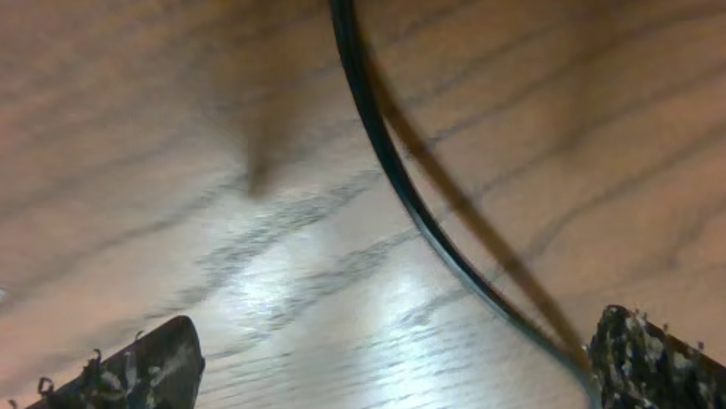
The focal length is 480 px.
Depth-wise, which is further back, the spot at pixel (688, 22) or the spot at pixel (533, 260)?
spot at pixel (533, 260)
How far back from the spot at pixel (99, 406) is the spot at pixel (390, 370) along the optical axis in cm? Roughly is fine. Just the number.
7
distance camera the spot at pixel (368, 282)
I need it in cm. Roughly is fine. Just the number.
13
